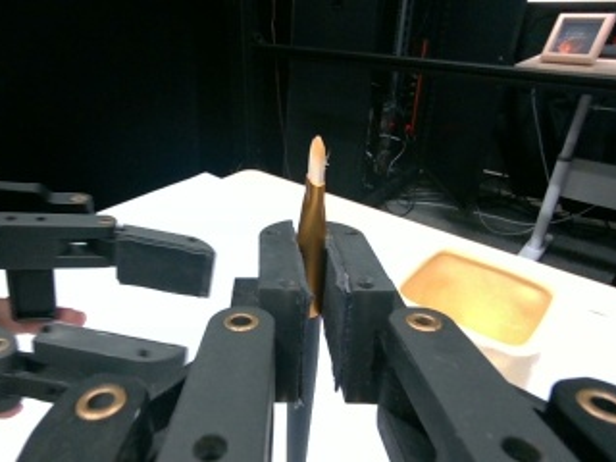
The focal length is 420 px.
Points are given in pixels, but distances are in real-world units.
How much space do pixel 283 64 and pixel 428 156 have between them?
36.45 inches

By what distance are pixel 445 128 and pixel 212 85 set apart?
1.090 meters

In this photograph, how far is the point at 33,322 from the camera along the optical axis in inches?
6.51

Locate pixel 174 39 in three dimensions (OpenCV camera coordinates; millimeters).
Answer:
(-467, -668, 1415)

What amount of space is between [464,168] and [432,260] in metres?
1.792

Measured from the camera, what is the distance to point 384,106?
200.6 cm

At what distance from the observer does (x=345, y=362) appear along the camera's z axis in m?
0.079

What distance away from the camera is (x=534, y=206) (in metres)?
2.001

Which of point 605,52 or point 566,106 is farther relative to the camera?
point 566,106

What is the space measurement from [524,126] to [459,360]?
6.896 ft

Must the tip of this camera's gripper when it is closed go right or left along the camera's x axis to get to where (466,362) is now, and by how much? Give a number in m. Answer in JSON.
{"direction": "right", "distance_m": 0.024}

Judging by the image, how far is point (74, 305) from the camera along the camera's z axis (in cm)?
38.7

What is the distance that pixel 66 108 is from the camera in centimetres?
114.8

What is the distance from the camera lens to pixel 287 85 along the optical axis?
1.610 meters

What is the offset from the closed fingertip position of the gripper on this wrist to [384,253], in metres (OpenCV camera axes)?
(0.087, 0.019, 0.377)

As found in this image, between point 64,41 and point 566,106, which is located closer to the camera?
point 64,41

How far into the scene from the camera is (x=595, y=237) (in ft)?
5.920

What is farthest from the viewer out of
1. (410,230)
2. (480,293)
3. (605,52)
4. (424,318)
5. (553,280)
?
(605,52)

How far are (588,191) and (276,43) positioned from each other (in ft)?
3.962

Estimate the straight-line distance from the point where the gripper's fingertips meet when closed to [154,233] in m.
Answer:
0.072

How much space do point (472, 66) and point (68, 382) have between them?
3.714 ft

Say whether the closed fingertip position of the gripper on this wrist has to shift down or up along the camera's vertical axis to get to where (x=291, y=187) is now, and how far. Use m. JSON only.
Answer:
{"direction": "up", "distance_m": 0.077}

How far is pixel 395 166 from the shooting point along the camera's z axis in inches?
84.45

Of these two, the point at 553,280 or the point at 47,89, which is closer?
the point at 553,280

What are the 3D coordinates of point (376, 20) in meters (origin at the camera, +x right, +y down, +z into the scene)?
(0.226, -0.708, 1.422)

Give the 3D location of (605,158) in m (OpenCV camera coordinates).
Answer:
(1.127, -0.275, 1.691)

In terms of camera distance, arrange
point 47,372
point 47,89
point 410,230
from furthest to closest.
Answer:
point 47,89 > point 410,230 > point 47,372
